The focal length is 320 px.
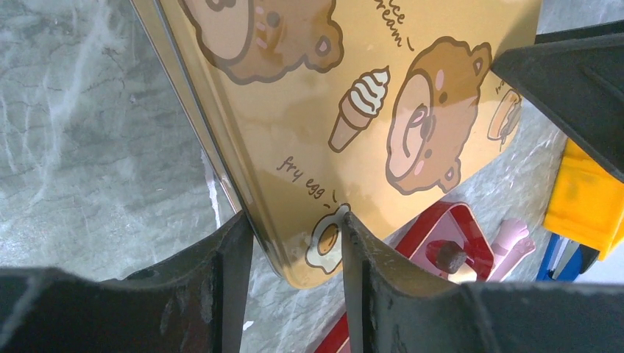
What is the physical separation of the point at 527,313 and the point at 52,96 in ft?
0.523

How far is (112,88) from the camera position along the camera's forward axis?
132mm

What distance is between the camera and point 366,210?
15.2cm

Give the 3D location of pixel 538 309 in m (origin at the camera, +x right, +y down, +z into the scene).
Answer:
(0.023, 0.013, 0.032)

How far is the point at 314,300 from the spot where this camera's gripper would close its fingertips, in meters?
0.127

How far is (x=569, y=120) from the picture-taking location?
0.493ft

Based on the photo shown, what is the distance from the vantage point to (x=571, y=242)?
1.611ft

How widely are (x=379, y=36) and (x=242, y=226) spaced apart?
0.088 m

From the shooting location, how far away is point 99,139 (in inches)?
5.33

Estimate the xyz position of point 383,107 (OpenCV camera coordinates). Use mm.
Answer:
(30, -30, 132)

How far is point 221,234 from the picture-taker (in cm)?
10.7

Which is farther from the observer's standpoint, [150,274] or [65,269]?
[65,269]

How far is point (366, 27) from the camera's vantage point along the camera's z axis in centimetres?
11.3

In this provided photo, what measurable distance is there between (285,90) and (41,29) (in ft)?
0.308

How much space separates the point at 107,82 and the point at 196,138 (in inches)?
1.70

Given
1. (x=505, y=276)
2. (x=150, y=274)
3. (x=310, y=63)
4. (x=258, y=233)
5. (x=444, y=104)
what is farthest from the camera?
(x=505, y=276)

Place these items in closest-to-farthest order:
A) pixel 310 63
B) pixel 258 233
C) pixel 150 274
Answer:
pixel 150 274, pixel 310 63, pixel 258 233

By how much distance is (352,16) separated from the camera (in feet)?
0.354

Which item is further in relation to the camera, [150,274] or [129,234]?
[129,234]

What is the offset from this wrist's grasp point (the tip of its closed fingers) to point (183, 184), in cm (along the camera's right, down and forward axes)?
(-5.9, -1.4, 1.3)

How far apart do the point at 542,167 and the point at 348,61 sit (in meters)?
0.400

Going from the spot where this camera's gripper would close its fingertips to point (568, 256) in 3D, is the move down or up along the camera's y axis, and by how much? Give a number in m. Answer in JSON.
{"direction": "down", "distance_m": 0.107}

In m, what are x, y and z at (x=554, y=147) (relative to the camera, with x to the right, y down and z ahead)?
(0.309, -0.039, 0.398)

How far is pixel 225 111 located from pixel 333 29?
0.046m

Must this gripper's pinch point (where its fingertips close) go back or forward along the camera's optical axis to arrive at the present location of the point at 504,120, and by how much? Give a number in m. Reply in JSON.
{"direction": "forward", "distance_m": 0.045}

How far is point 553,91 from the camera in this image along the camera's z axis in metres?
0.150

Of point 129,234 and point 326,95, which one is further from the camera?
point 129,234
